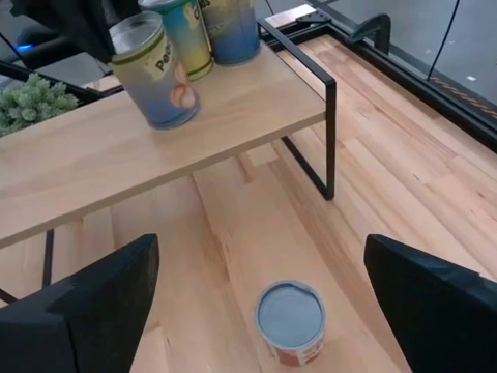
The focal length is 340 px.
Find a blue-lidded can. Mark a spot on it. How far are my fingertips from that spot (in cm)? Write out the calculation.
Where the fingertips would meet: at (267, 246), depth ≈ 10.9 cm
Blue-lidded can: at (147, 66), depth ≈ 32.1 cm
Ahead = object depth − fingertip depth = 32.1 − 10.9 = 21.2 cm
Right of the fingertips ≈ -9.4 cm
Down from the fingertips ≈ -13.5 cm
Distance = √(ahead² + right² + down²) = √(21.2² + (-9.4)² + (-13.5)²) = 26.8 cm
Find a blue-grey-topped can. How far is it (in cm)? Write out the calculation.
Pixel: (290, 311)
Edges: (256, 323), (324, 323)
Size in pixels = 324 − 256 = 68 px
Real size ≈ 6.2 cm
Depth = focal length × real size ÷ size in pixels = 340 × 6.2 ÷ 68 = 31.0 cm
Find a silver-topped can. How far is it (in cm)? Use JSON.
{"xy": [188, 29], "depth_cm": 38.8}
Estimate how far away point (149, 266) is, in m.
0.096
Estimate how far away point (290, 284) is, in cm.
32.5
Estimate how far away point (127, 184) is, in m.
0.333
